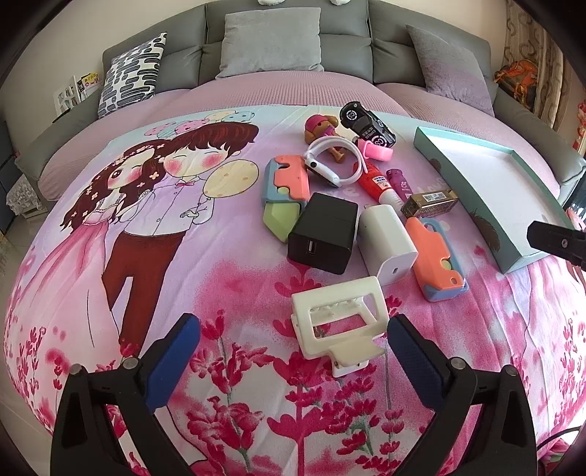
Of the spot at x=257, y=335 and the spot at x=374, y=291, the spot at x=257, y=335 is lower.
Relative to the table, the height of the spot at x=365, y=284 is 3 cm.
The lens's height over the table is 13 cm.
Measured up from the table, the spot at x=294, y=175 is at 2 cm.
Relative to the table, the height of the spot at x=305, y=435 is 0 cm.
